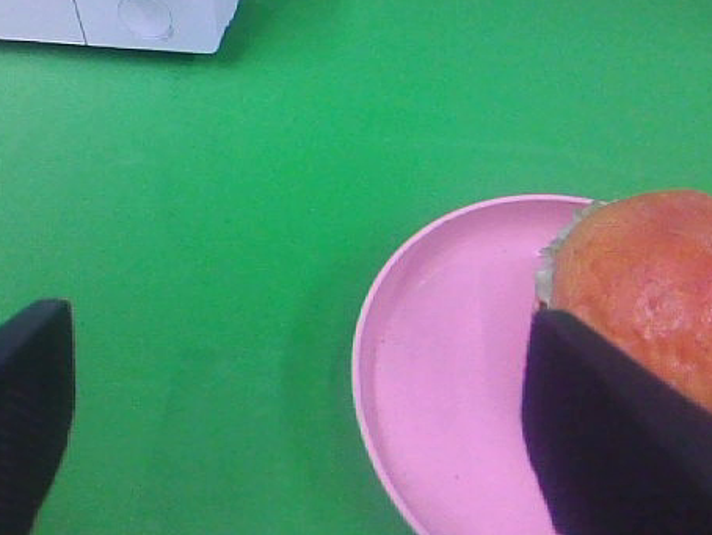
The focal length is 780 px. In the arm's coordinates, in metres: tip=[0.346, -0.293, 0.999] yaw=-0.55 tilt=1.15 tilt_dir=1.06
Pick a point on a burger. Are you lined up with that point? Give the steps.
Burger: pixel (682, 294)
Where the gripper would land if lowered vertically: below the picture
Gap right in the picture: about 0.126 m
Gap up in the picture: about 0.098 m
Picture right, in the arm's axes = (cos(yaw), sin(yaw)) = (cos(-0.55), sin(-0.55)) = (0.853, -0.523)
Picture up, in the arm's axes = (-sin(yaw), cos(yaw)) = (0.523, 0.853)
Move = gap right * picture right + gap up * picture up = 0.126 * (0.853, -0.523) + 0.098 * (0.523, 0.853) = (0.159, 0.018) m
New position = tip + move = (0.346, -0.293) + (0.159, 0.018) = (0.505, -0.275) m
Length of the move = sqrt(0.159^2 + 0.018^2) = 0.160 m
Lined up (within 0.02 m)? 0.160 >= 0.02, so no
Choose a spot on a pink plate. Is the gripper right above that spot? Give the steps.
Pink plate: pixel (447, 386)
Where the gripper would land if lowered vertically: below the picture
Gap right in the picture: about 0.054 m
Gap up in the picture: about 0.122 m
Picture right, in the arm's axes = (cos(yaw), sin(yaw)) = (cos(-0.55), sin(-0.55)) = (0.853, -0.523)
Picture up, in the arm's axes = (-sin(yaw), cos(yaw)) = (0.523, 0.853)
Move = gap right * picture right + gap up * picture up = 0.054 * (0.853, -0.523) + 0.122 * (0.523, 0.853) = (0.110, 0.076) m
New position = tip + move = (0.346, -0.293) + (0.110, 0.076) = (0.456, -0.217) m
Length of the move = sqrt(0.110^2 + 0.076^2) = 0.134 m
Lined up (within 0.02 m)? 0.134 >= 0.02, so no
